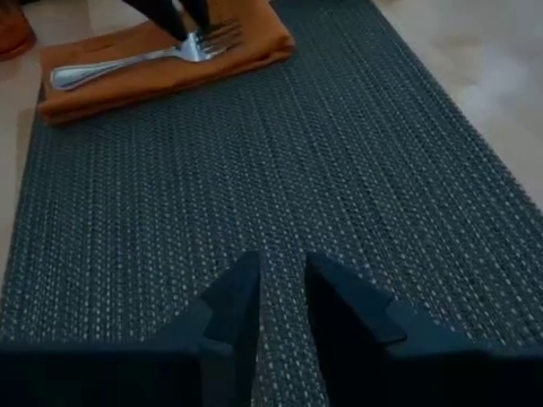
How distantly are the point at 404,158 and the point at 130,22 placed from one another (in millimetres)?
373

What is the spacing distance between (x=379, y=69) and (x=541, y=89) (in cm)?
13.0

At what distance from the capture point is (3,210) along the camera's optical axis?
0.957 ft

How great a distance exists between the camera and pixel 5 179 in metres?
0.31

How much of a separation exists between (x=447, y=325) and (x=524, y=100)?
0.690 feet

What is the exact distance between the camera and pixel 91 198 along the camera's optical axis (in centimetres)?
29.0

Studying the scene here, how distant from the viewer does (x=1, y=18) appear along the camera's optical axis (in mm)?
402

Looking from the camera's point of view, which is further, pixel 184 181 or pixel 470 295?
pixel 184 181

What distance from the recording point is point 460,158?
0.924 feet

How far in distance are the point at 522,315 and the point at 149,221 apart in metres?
0.24

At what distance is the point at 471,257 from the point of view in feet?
0.78

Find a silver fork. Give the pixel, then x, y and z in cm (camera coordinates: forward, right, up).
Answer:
(127,59), at (36.0, -14.6, 14.5)

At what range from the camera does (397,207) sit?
26.4 cm

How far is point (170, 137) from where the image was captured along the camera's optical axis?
326mm

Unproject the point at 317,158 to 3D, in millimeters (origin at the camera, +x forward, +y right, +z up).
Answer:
(296, 36, 36)

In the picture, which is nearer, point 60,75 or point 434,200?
point 434,200

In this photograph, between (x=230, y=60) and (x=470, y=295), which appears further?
(x=230, y=60)

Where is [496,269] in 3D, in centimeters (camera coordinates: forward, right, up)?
(23.1, 13.6, -4.0)
